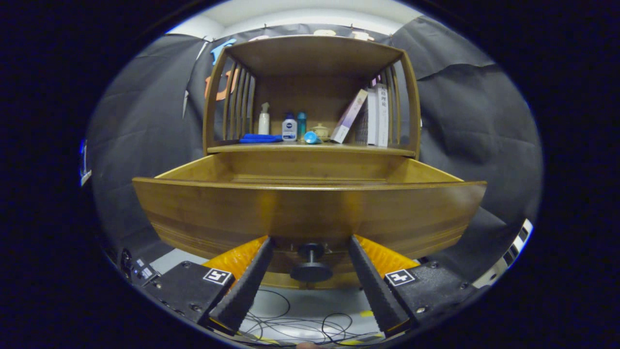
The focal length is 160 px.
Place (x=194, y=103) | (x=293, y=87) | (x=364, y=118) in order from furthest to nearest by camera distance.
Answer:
(x=194, y=103), (x=293, y=87), (x=364, y=118)

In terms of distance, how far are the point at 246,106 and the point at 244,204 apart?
56.3cm

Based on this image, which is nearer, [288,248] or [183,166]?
[288,248]

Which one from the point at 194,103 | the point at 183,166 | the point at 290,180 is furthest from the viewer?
the point at 194,103

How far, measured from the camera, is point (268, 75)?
20.77 inches

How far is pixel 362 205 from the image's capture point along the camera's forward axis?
0.131 meters

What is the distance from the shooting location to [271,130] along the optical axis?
2.098 ft

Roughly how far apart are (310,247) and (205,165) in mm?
309

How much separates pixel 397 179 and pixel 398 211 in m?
0.288

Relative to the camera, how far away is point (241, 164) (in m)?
0.425

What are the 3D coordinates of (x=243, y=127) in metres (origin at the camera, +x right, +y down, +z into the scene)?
(-0.277, -0.221, 0.536)

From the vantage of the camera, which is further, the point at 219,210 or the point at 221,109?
the point at 221,109

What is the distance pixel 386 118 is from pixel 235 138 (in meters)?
0.536

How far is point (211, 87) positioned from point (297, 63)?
1.129ft

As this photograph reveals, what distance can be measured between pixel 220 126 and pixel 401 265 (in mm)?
1123

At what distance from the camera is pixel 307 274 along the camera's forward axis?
0.352ft

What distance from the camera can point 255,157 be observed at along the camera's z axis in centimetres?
41.7

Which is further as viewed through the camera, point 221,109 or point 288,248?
point 221,109

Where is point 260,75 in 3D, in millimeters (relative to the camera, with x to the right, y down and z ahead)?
(-240, -520, 520)

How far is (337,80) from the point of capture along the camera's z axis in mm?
568

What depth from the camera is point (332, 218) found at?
135 millimetres

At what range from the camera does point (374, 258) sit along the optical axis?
9.8 cm

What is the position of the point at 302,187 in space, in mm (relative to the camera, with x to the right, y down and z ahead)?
(-9, 10, 124)
